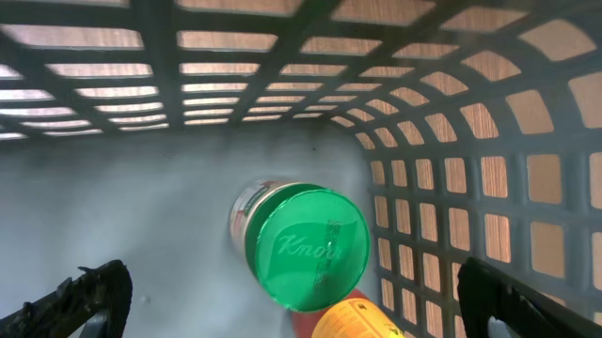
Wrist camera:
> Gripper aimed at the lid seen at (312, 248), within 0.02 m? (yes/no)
no
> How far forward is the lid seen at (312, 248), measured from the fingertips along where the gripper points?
approximately 5.1 cm
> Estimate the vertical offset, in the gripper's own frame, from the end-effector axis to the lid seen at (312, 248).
down: 3.2 cm
